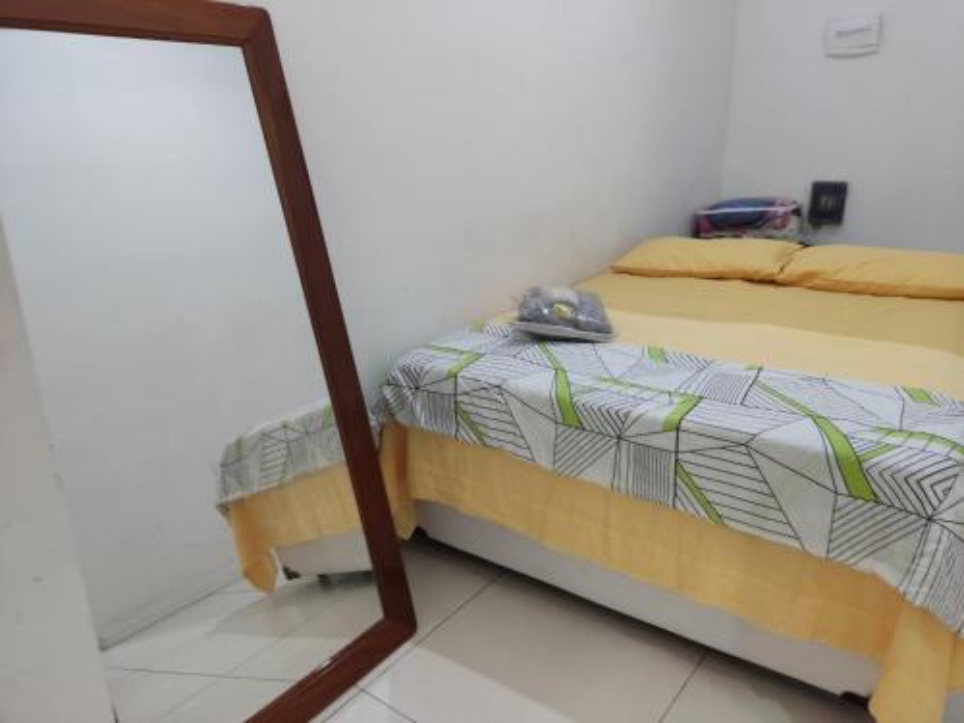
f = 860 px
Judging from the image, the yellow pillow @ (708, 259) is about 2.0 ft long.
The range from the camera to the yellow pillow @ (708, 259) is 9.9 ft.
